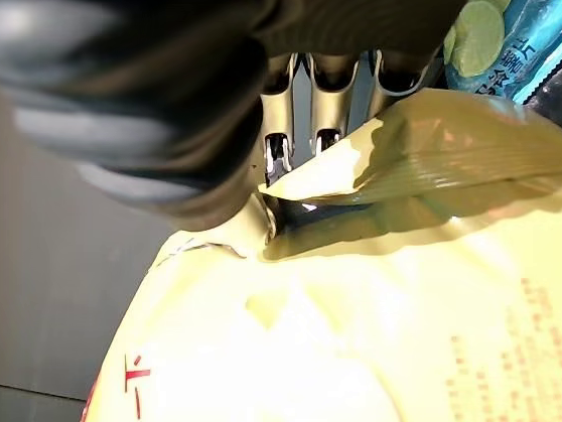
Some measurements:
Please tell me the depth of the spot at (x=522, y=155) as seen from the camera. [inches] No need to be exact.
approximately 4 inches

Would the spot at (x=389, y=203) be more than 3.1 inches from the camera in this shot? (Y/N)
Y

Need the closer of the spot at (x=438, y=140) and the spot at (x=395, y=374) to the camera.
the spot at (x=395, y=374)

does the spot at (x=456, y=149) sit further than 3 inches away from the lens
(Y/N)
Y

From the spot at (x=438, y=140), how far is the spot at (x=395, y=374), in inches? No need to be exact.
approximately 3 inches

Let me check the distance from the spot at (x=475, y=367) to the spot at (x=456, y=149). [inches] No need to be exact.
approximately 3 inches

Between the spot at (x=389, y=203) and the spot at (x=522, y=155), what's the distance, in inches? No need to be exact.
approximately 2 inches

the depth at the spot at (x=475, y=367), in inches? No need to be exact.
approximately 3 inches

